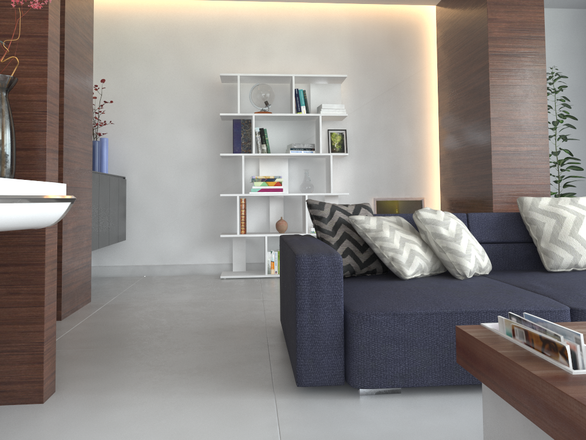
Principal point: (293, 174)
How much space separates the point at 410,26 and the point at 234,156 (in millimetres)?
2170

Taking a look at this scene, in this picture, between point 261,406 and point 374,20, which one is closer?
point 261,406

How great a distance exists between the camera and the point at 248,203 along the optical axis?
188 inches

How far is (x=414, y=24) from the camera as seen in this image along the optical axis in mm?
5002

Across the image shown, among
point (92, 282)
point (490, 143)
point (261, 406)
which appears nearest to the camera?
point (261, 406)

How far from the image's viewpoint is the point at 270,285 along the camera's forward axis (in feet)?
13.5

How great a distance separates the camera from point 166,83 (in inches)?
188

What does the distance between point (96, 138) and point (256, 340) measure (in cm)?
278

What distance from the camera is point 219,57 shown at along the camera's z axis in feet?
15.8

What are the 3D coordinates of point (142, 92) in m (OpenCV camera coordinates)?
(-1.42, -0.77, 4.75)

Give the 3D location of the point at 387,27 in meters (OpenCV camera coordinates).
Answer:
(0.93, -1.45, 4.98)

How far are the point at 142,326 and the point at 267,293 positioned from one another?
1.15 m

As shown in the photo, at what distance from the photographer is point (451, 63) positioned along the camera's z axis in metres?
4.53

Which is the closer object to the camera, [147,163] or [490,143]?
[490,143]

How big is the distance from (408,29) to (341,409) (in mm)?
4107

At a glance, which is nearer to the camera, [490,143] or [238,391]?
[238,391]

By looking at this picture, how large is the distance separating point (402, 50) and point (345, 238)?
3064 mm

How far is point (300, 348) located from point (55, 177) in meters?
1.08

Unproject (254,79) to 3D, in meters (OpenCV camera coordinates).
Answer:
(-0.36, -0.88, 4.66)

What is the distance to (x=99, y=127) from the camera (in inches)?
178

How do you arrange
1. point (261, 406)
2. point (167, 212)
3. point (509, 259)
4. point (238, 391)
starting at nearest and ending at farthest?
point (261, 406), point (238, 391), point (509, 259), point (167, 212)

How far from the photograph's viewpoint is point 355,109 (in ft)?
16.1

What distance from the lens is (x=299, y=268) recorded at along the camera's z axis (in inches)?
70.8
